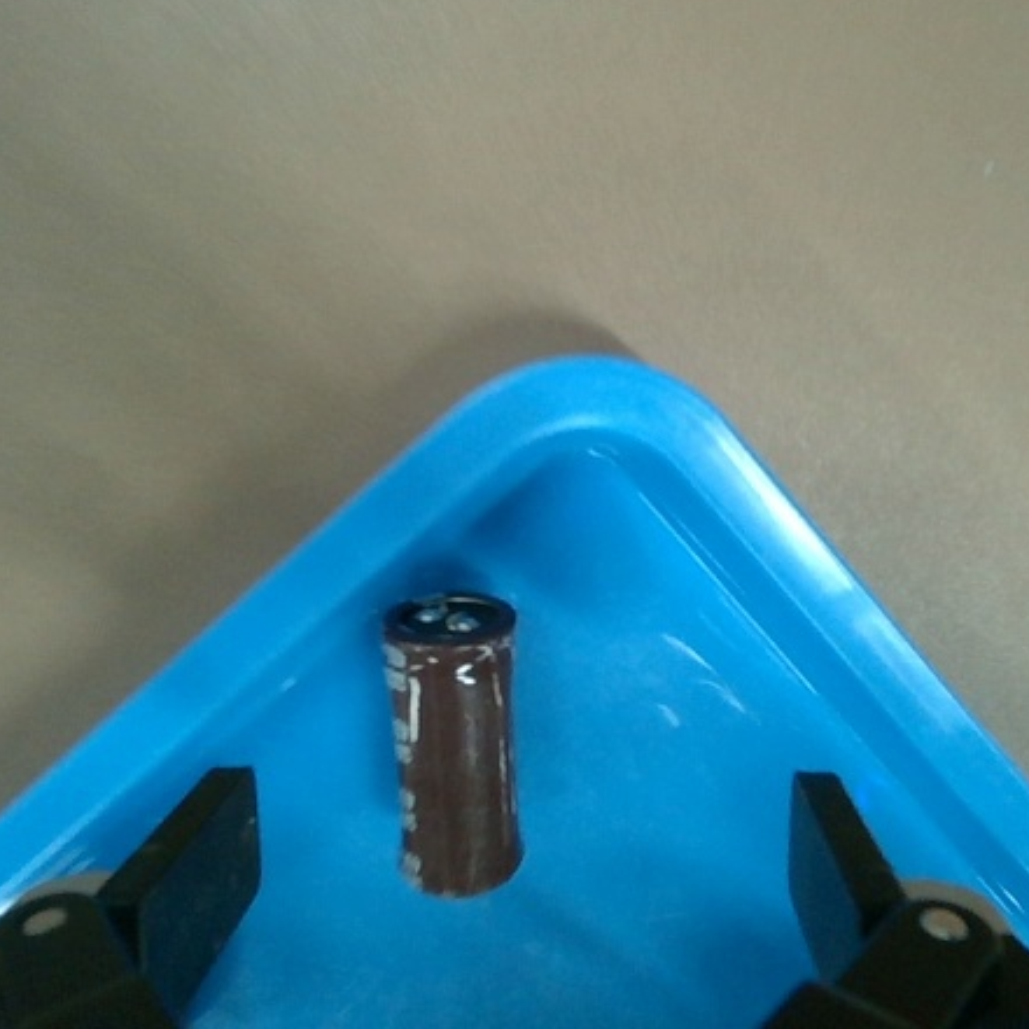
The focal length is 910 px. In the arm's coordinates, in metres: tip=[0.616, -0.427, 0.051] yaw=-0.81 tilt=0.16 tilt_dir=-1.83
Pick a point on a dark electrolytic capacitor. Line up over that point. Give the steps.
Dark electrolytic capacitor: pixel (453, 740)
Spot straight below the gripper: (521, 746)
Error right in the image ≈ -0.014 m
Error up in the image ≈ 0.006 m
Image right, in the arm's axes = (cos(yaw), sin(yaw)) = (cos(-0.81), sin(-0.81)) = (0.689, -0.724)
Image up, in the arm's axes = (-sin(yaw), cos(yaw)) = (0.724, 0.689)
Move = error right · image right + error up · image up = -0.014 · (0.689, -0.724) + 0.006 · (0.724, 0.689) = (-0.005, 0.014) m
New position = tip + move = (0.616, -0.427) + (-0.005, 0.014) = (0.611, -0.413) m
Length of the move = √((-0.005)² + 0.014²) = 0.015 m
Already lined up (within 0.02 m)? 0.015 < 0.02, so yes
